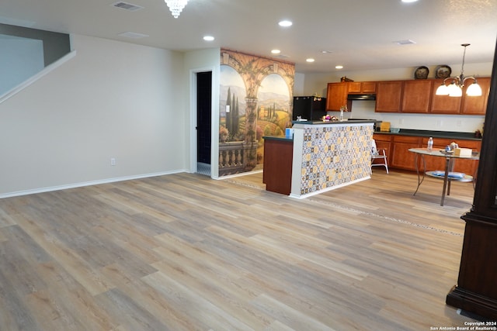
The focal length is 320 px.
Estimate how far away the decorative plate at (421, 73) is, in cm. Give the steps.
Edges: (414, 72), (429, 72)
Real span ≈ 33.5 cm
Apparent span = 429 − 414 = 15 px
Distance = focal length × real span ÷ apparent span = 320 × 33.5 ÷ 15 = 714.7 cm
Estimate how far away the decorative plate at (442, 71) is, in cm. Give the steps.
Edges: (435, 71), (451, 71)
Real span ≈ 35.1 cm
Apparent span = 451 − 435 = 16 px
Distance = focal length × real span ÷ apparent span = 320 × 35.1 ÷ 16 = 702.0 cm
